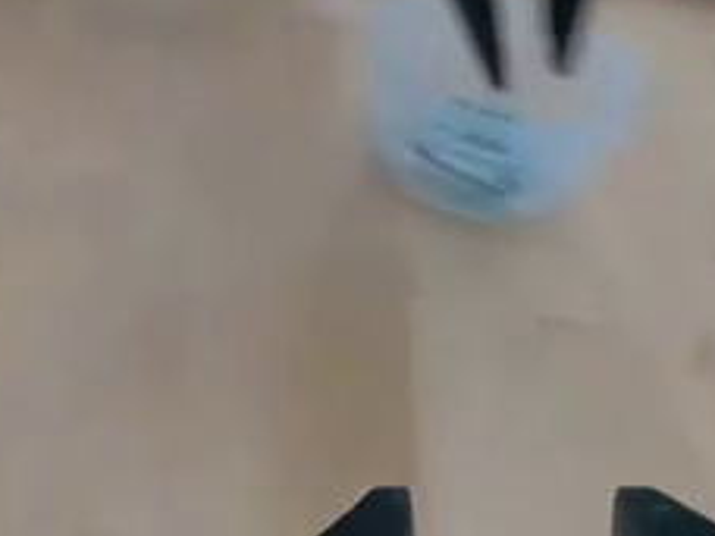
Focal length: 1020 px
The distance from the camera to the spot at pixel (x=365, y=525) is 9 centimeters.
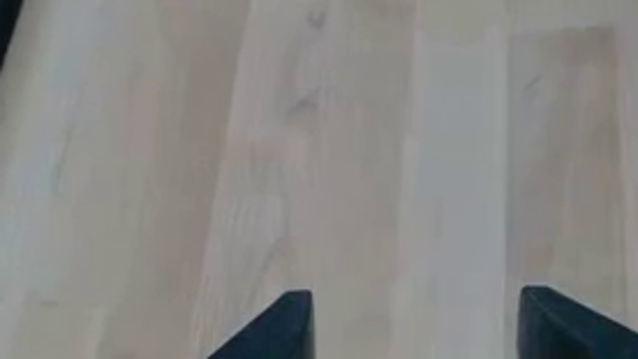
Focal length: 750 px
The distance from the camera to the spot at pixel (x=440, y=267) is 32 centimeters.
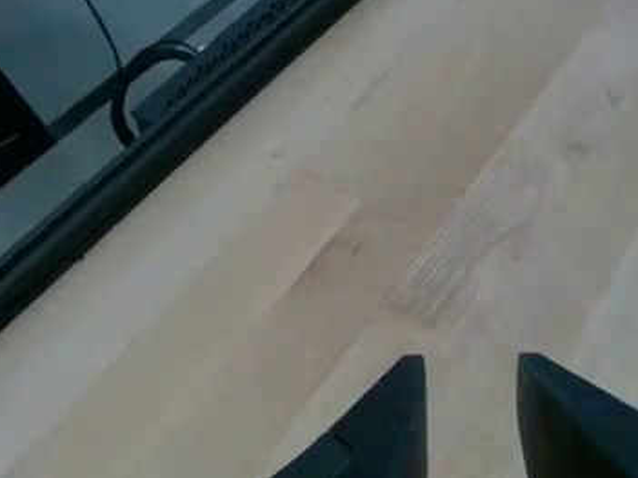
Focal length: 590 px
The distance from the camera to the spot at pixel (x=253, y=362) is 30 centimeters.
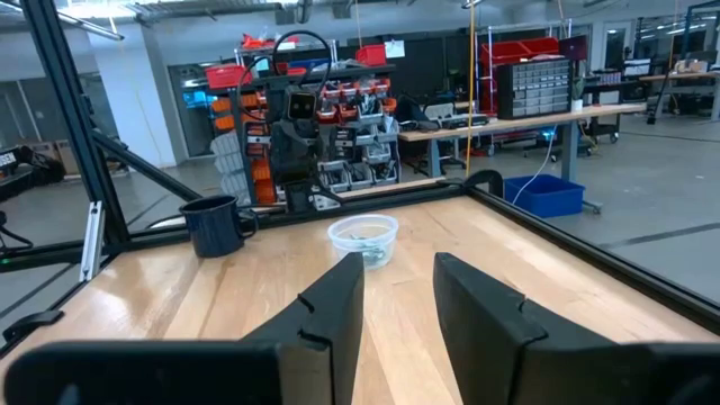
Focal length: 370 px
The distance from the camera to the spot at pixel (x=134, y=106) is 491 centimeters.
